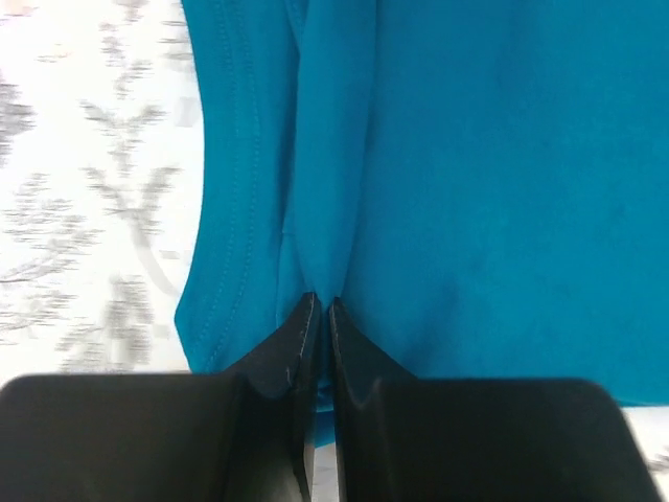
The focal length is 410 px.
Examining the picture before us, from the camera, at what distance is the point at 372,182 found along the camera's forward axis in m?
0.154

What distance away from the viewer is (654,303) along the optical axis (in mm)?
149

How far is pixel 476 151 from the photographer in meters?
0.154

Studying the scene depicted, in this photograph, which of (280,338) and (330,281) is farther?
(330,281)

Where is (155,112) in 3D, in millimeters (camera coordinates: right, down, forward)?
(-67, -56, 159)

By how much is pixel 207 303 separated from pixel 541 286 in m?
0.127

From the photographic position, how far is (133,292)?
0.160 metres

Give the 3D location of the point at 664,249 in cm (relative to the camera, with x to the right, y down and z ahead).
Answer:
(12.4, -0.2, 14.9)

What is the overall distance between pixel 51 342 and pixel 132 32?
0.126 m

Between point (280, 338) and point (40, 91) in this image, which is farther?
point (40, 91)

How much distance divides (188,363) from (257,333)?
2.9 cm

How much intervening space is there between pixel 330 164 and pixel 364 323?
0.196 ft

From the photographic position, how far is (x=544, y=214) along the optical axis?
154 mm

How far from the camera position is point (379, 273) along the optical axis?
0.505 feet

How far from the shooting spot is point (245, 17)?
0.504 feet

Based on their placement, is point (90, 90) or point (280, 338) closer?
point (280, 338)

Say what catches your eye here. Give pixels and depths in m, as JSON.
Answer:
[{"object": "cloth", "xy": [481, 178], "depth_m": 0.154}]

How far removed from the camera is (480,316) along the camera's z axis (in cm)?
15.3
